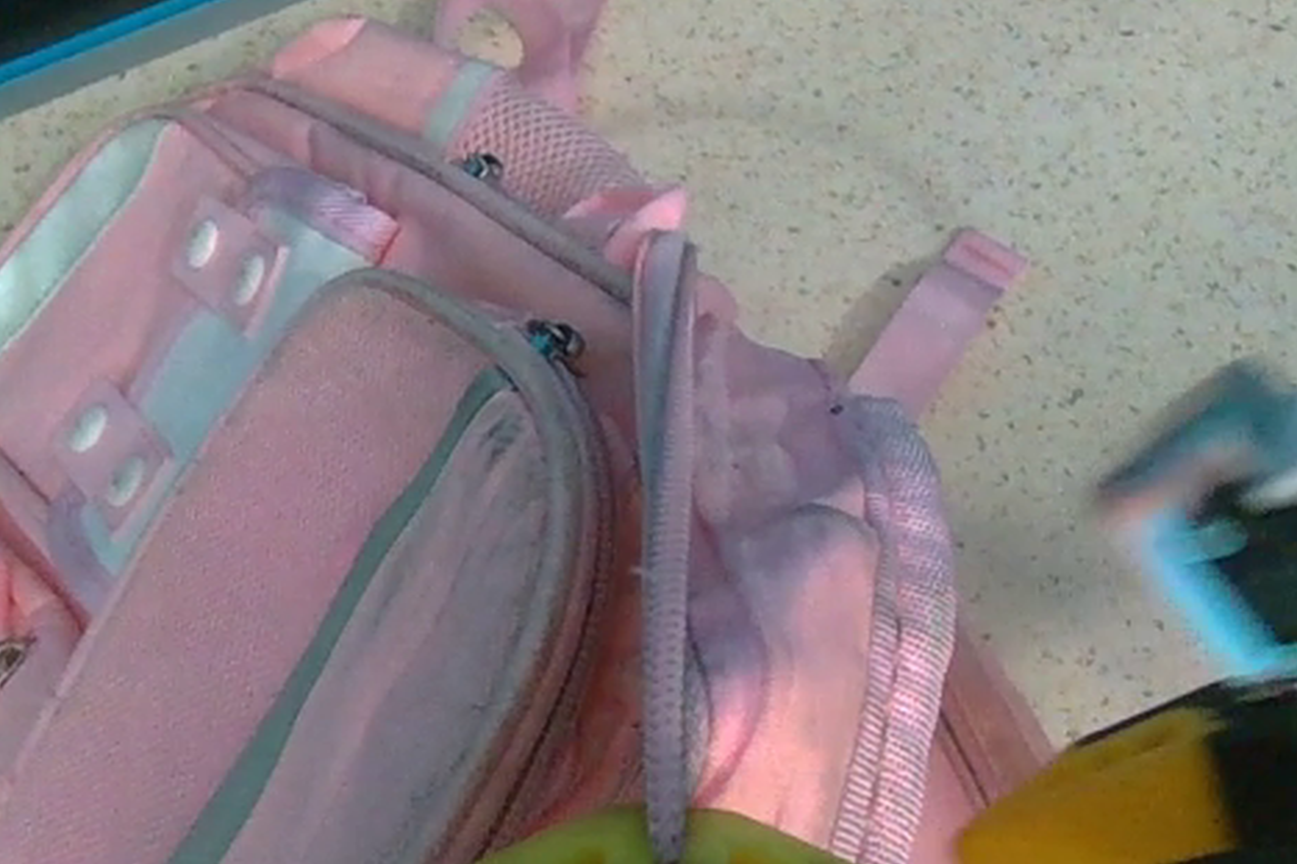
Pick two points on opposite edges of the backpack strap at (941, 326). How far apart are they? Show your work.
Real span ~ 2.6 cm
Edge pixels: (906, 301), (967, 344)
Span in the image = sqrt((967 - 906)**2 + (344 - 301)**2) = 75 px
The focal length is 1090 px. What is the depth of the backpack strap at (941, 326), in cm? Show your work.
Distance from the camera = focal length * real span / span in the image = 1090 * 2.6 / 75 = 37.8 cm
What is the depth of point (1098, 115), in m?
0.409
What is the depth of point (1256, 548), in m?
0.142
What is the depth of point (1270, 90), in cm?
41.0
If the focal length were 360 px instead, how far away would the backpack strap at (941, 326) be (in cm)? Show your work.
Distance from the camera = focal length * real span / span in the image = 360 * 2.6 / 75 = 12.5 cm
